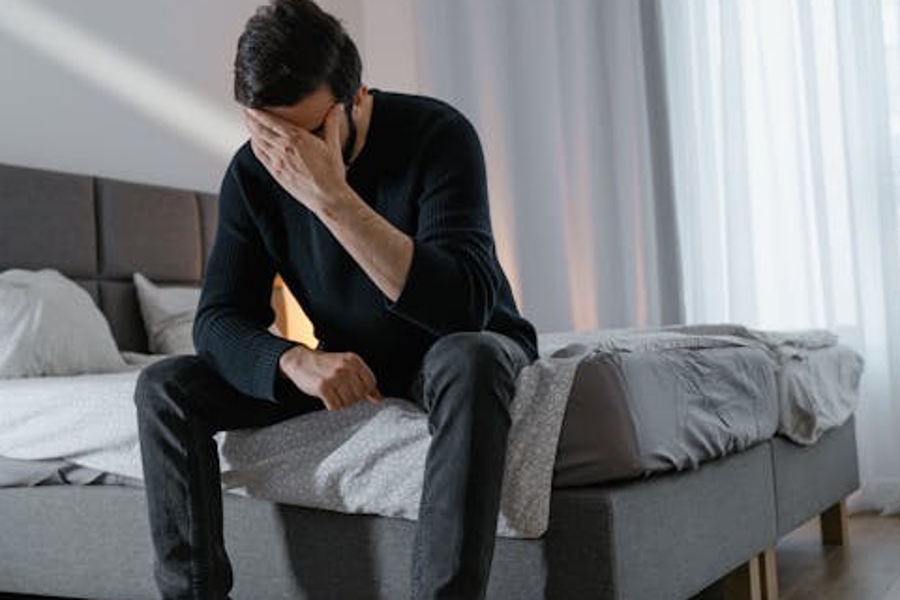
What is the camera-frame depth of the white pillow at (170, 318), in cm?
329.3
